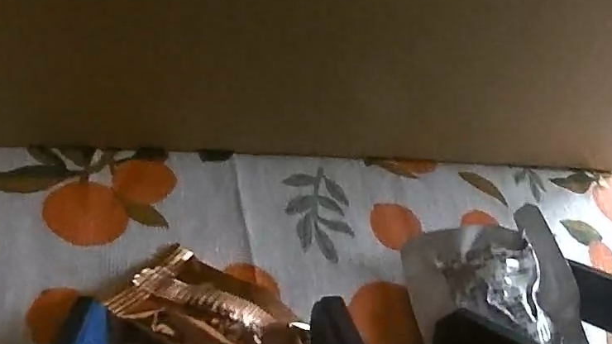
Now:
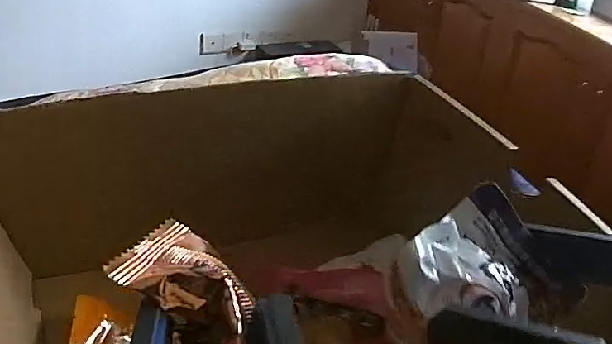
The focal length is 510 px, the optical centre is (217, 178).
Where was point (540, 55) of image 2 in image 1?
out of view
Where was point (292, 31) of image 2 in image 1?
out of view
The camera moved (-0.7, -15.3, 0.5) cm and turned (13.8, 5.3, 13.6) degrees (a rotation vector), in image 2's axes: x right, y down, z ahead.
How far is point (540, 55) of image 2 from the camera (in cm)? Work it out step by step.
Match in image 1: out of view, so can't triangulate
Depth ≈ 129.7 cm
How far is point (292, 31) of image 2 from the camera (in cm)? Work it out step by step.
Match in image 1: out of view, so can't triangulate
Depth ≈ 207.1 cm
